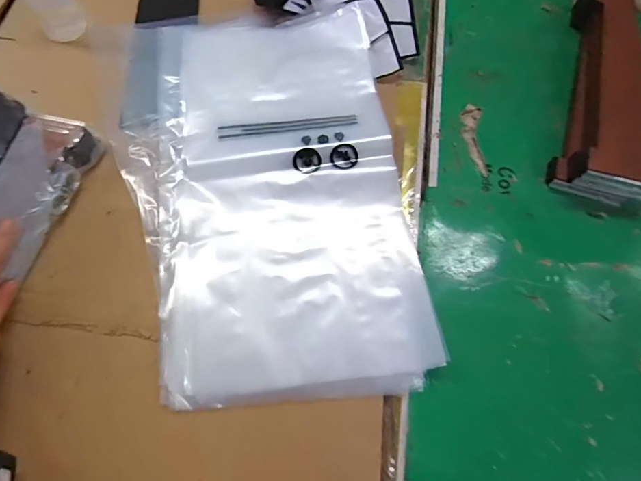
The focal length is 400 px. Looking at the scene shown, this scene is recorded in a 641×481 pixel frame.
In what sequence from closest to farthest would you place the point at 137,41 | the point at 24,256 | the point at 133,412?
the point at 133,412 → the point at 24,256 → the point at 137,41

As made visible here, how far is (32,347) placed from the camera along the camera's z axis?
16.26 inches

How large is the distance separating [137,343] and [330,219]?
0.253m

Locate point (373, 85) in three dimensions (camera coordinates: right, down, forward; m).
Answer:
(0.069, -0.206, 0.534)

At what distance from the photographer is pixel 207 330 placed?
412mm

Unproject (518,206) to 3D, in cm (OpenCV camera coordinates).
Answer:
(24.3, -4.2, 50.8)

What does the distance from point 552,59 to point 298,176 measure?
41.3cm

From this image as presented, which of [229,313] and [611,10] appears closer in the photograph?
[229,313]

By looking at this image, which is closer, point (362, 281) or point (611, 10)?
point (362, 281)

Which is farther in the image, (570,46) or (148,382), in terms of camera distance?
(570,46)

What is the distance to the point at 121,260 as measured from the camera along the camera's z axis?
457 millimetres

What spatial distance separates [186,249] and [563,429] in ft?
1.384

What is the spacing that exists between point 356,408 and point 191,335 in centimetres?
18.2

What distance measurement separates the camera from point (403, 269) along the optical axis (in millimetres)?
449

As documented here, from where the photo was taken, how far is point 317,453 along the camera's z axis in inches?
15.27

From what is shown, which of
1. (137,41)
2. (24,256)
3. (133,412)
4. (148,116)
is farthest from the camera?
(137,41)

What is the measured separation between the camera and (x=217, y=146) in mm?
491

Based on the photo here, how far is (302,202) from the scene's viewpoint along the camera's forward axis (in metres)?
0.471

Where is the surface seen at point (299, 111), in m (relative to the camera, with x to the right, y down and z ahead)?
(-0.029, -0.169, 0.520)

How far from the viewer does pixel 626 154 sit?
458mm

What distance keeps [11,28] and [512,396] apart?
0.834 metres

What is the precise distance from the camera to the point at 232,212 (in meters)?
0.463

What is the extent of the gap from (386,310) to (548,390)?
0.562ft
